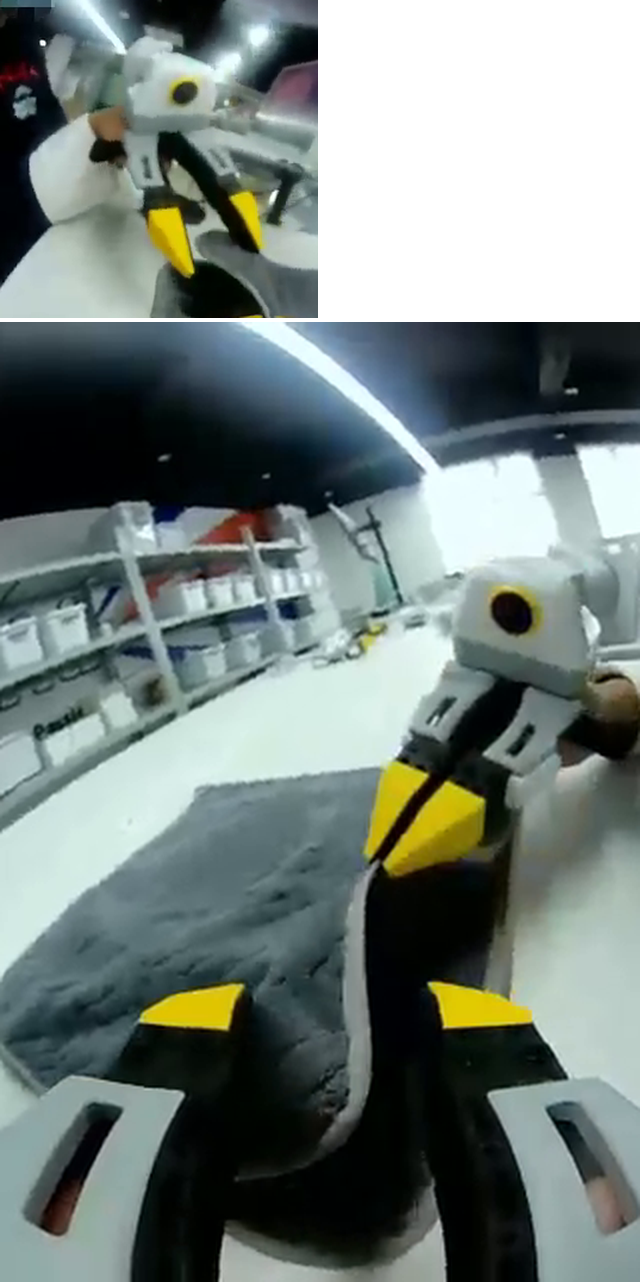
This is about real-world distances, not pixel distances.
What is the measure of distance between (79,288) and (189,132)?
0.549ft

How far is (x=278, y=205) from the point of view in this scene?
569 mm

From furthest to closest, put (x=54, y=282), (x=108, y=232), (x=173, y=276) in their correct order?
1. (x=108, y=232)
2. (x=173, y=276)
3. (x=54, y=282)

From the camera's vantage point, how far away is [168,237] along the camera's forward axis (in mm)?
156

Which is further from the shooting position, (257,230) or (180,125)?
(180,125)

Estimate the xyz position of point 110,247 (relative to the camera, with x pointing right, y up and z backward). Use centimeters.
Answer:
(-5.5, -8.6, -24.9)

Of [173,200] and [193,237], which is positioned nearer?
[173,200]

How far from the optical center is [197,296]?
0.188 metres

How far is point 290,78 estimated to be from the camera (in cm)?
58.1

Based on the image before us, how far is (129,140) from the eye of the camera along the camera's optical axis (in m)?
0.220

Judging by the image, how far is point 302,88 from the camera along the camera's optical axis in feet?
1.593

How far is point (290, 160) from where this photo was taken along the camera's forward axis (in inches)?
14.96

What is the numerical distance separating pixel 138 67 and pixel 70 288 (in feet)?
0.607

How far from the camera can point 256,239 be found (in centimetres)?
17.4

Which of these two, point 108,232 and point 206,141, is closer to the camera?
point 206,141

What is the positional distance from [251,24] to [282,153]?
389mm

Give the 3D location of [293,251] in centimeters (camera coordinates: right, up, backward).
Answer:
(19.8, -14.1, -32.2)

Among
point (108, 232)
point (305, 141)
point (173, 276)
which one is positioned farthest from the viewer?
point (305, 141)

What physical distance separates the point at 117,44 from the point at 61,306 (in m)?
5.102

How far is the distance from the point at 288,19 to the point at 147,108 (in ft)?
1.631

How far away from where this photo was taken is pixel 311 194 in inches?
73.70

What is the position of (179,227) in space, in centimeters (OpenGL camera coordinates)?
(1.3, -4.4, -16.3)

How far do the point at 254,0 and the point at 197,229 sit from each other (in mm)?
609
